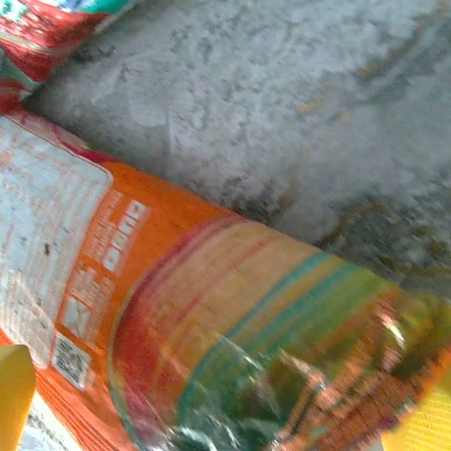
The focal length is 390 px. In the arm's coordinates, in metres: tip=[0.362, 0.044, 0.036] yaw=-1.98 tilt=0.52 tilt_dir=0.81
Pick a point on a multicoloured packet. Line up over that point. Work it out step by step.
Multicoloured packet: at (181, 325)
Where the gripper would land: (199, 360)
Offset right in the picture ~ 0.002 m
Offset up in the picture ~ 0.015 m
Picture right, in the arm's axes = (cos(yaw), sin(yaw)) = (cos(-1.98), sin(-1.98)) = (-0.398, -0.917)
Picture up, in the arm's axes = (-sin(yaw), cos(yaw)) = (0.917, -0.398)
Move = offset right * picture right + offset up * picture up = 0.002 * (-0.398, -0.917) + 0.015 * (0.917, -0.398) = (0.013, -0.008) m
Target = tip + move = (0.362, 0.044) + (0.013, -0.008) = (0.375, 0.036) m
Distance to move = sqrt(0.013**2 + (-0.008)**2) = 0.015 m
Lined up to begin with (within 0.02 m)? 0.015 < 0.02, so yes
